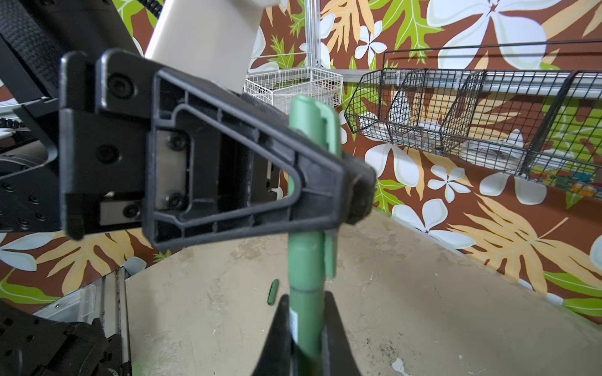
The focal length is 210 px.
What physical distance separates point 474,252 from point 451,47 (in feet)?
1.537

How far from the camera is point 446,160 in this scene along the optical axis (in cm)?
53.5

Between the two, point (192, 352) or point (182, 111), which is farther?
point (192, 352)

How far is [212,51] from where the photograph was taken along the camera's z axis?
0.349ft

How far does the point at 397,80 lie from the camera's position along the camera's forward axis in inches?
20.86

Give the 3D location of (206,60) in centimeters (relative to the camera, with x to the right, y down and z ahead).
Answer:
(-4.8, -6.0, 10.7)

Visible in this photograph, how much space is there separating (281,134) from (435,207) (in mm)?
666

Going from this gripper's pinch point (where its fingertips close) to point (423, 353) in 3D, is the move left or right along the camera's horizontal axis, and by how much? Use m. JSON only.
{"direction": "right", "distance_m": 0.223}

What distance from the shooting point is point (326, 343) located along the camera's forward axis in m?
0.065

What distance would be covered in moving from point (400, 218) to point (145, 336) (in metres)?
0.733

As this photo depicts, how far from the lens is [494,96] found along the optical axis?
412mm

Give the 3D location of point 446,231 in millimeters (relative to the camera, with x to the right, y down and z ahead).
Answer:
(411, 116, 597)

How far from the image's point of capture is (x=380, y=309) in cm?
45.2

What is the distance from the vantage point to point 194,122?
0.079 metres

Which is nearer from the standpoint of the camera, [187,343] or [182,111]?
[182,111]

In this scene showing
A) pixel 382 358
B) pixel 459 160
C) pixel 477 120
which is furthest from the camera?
pixel 459 160

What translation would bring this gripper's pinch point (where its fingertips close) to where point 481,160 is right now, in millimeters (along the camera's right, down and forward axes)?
(303, -92, 260)

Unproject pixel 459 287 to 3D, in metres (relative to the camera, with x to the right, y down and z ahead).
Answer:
(0.360, 0.213, 0.478)

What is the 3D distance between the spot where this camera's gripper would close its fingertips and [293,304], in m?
0.029

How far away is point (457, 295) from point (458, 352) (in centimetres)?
11.6

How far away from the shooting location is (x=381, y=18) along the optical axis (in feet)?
1.756

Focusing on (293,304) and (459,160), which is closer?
(293,304)

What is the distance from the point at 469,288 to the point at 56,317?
0.946m

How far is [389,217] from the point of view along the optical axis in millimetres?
685

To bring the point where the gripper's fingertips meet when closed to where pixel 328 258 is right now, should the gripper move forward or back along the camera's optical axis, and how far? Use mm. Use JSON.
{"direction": "back", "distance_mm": 28}

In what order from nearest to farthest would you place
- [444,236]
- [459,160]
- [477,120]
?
[477,120] < [459,160] < [444,236]

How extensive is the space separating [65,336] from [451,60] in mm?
802
